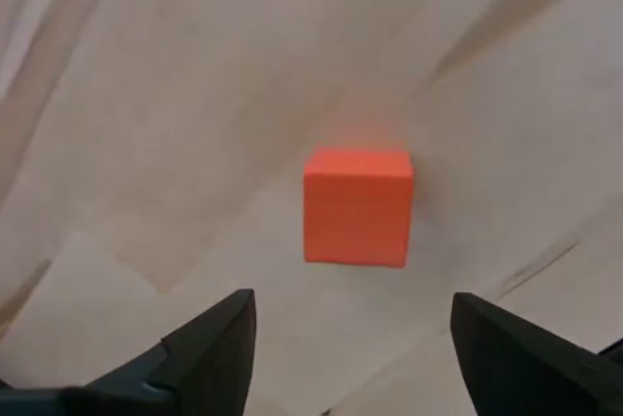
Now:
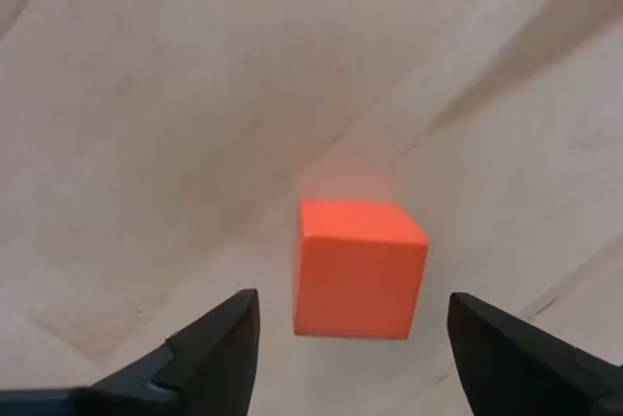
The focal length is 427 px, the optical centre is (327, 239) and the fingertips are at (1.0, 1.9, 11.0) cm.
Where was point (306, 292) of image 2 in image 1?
[310, 221]
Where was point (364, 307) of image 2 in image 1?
[360, 236]
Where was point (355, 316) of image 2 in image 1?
[353, 244]
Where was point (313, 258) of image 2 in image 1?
[312, 191]
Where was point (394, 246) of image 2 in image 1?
[383, 180]
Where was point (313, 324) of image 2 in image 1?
[320, 252]
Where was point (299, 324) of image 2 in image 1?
[307, 252]
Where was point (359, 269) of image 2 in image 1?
[352, 201]
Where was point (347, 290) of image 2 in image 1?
[344, 220]
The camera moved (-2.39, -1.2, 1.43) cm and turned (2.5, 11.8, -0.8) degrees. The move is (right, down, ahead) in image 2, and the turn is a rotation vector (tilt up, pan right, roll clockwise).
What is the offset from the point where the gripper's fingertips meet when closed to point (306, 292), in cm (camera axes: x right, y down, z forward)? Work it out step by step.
In image 1: (310, 221)
Lens distortion: small
Corrected for the turn = (310, 221) rotated by (-2.5, -11.8, 0.8) degrees = (220, 239)
Shift in x = 220 − 306 = -86 px
Pixels from centre = 220 − 327 = -107 px
Depth = (focal length × move right − pixels from centre × move ahead) ÷ shift = (427 × (-2.39) − (-107) × 1.43) ÷ (-86) = (-1020.53 − (-153.01)) ÷ (-86) = -867.52 ÷ (-86) = 10.1 cm
Right of the camera = (x − centre x) × depth ÷ focal length = (306 − 327) × 10.1 ÷ 427 = -0.5 cm
Down from the camera = (y − centre y) × depth ÷ focal length = (292 − 239) × 10.1 ÷ 427 = 1.3 cm
From the fingertips = (right, down, depth) − fingertips = (-0.5, 1.3, 10.1) − (1.0, 1.9, 11.0) = (-1.5, -0.6, -0.9) cm
If I closed now, would that point be between the fingertips? yes
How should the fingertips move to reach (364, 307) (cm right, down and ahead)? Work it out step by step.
In image 1: (360, 236)
Lens distortion: small
Corrected for the turn = (360, 236) rotated by (-2.5, -11.8, 0.8) degrees = (272, 255)
Shift in x = 272 − 364 = -92 px
Pixels from centre = 272 − 327 = -55 px
Depth = (focal length × move right − pixels from centre × move ahead) ÷ shift = (427 × (-2.39) − (-55) × 1.43) ÷ (-92) = (-1020.53 − (-78.65)) ÷ (-92) = -941.88 ÷ (-92) = 10.2 cm
Right of the camera = (x − centre x) × depth ÷ focal length = (364 − 327) × 10.2 ÷ 427 = 0.9 cm
Down from the camera = (y − centre y) × depth ÷ focal length = (307 − 239) × 10.2 ÷ 427 = 1.6 cm
From the fingertips = (right, down, depth) − fingertips = (0.9, 1.6, 10.2) − (1.0, 1.9, 11.0) = (-0.1, -0.3, -0.8) cm
If I closed now, would that point be between the fingertips? yes
